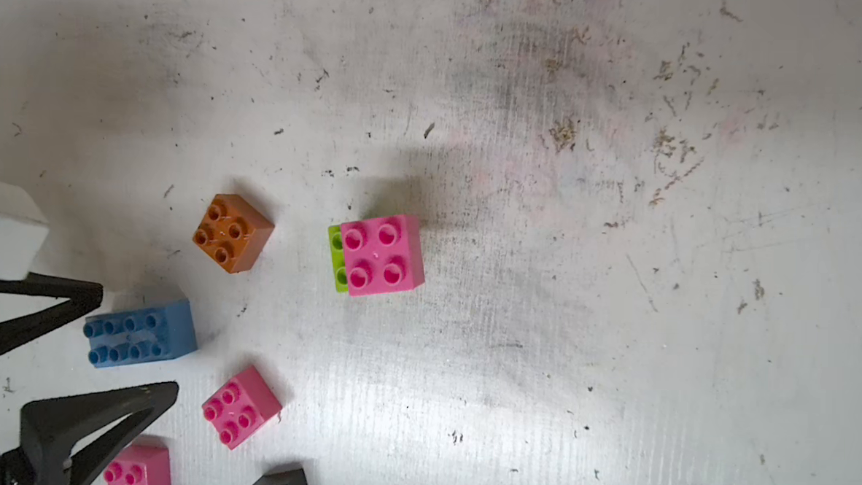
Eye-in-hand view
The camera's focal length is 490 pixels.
**Question:** If the image's left-right axis were reversed, which side of the pink lego brick at <382, 247> would the small blue brick at <154, 332> be on: right or left?
**Answer:** right

**Question:** To approach the small blue brick at <154, 332> from the side facing the pink lego brick at <382, 247>, do I come in from the left or right, in the camera view?
**Answer:** right

**Question:** For someone facing the lens head-on, which arm, right or left, could reach the orange brick at <231, 235> without crossing their body?
**Answer:** right

